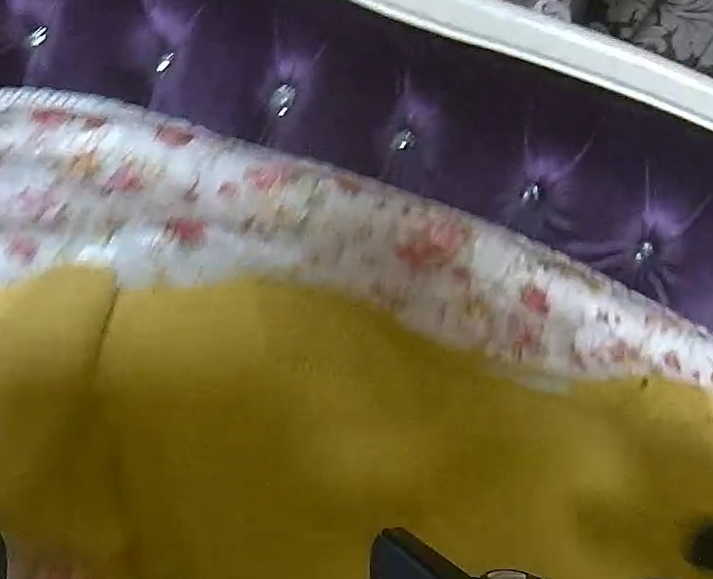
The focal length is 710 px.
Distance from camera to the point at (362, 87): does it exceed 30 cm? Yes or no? Yes.
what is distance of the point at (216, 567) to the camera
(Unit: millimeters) 198 mm.
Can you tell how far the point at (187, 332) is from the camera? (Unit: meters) 0.293 m.
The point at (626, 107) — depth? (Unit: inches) 18.9 in.
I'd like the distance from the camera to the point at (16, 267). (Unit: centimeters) 29.1 cm.
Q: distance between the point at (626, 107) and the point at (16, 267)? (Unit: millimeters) 417 mm.
